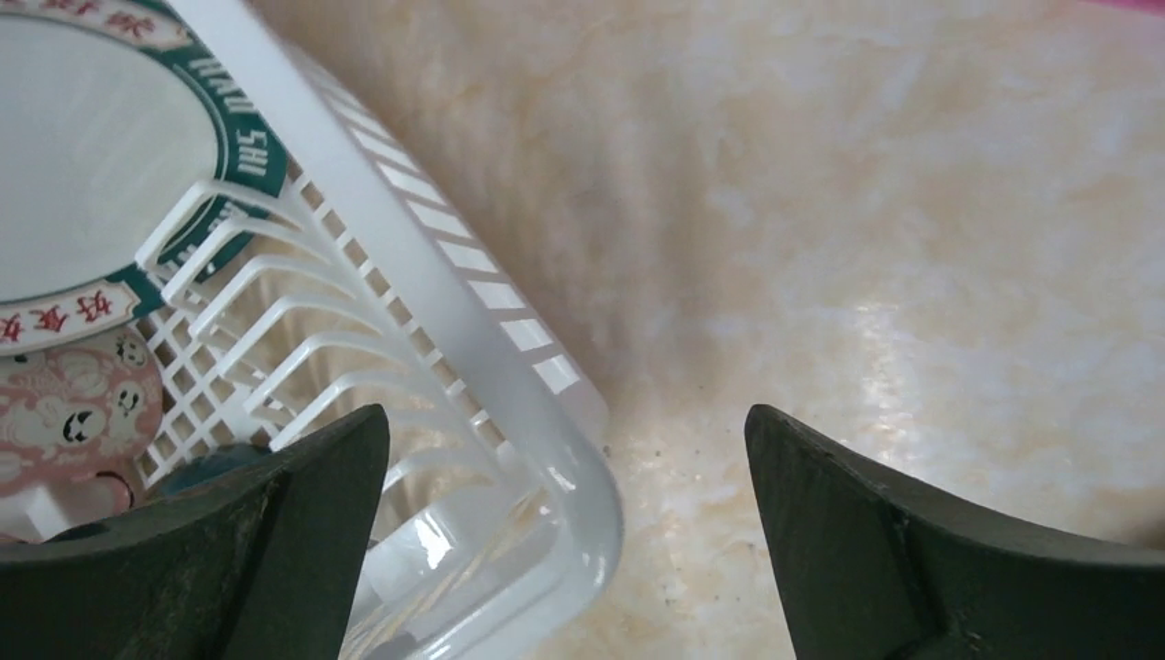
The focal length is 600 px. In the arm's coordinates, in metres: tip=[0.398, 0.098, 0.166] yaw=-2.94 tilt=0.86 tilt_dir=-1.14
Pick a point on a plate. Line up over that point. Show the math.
Plate: pixel (131, 123)
Where the gripper would land: (568, 415)
Error right in the image ≈ -0.206 m
Error up in the image ≈ 0.103 m
Image right, in the arm's axes = (cos(yaw), sin(yaw)) = (cos(-2.94), sin(-2.94)) = (-0.980, -0.200)
Image up, in the arm's axes = (-sin(yaw), cos(yaw)) = (0.200, -0.980)
Move = error right · image right + error up · image up = -0.206 · (-0.980, -0.200) + 0.103 · (0.200, -0.980) = (0.222, -0.060) m
Goal = tip + move = (0.398, 0.098) + (0.222, -0.060) = (0.620, 0.038) m
Length of the move = √(0.222² + (-0.060)²) = 0.230 m
Already lined up (within 0.02 m)? 0.230 ≥ 0.02, so no
